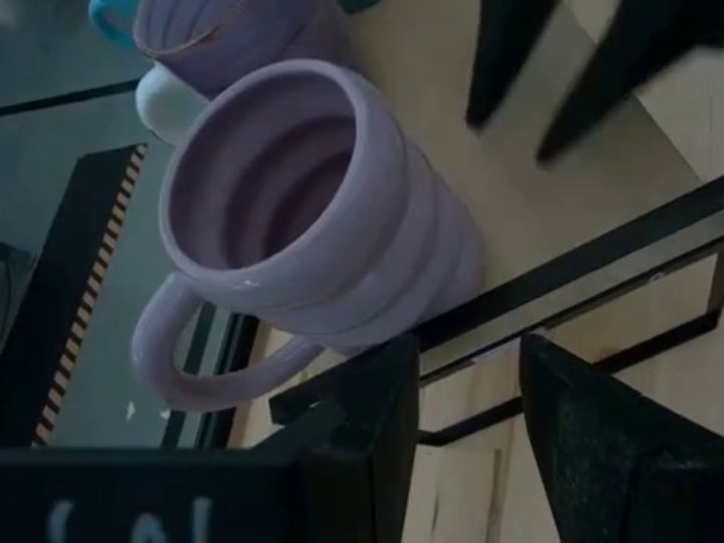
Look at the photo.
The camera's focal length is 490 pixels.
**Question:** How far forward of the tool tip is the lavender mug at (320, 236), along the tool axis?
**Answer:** Still 3.2 cm.

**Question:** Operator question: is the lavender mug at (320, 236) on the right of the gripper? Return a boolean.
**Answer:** False

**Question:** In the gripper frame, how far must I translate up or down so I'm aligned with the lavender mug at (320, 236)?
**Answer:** That's 2.0 cm up, gripper frame.

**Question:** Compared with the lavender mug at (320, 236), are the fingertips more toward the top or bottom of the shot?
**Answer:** The fingertips are closer to the bottom edge than the lavender mug at (320, 236).

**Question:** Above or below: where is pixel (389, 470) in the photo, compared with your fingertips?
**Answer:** Pixel (389, 470) appears below the fingertips in the photo.

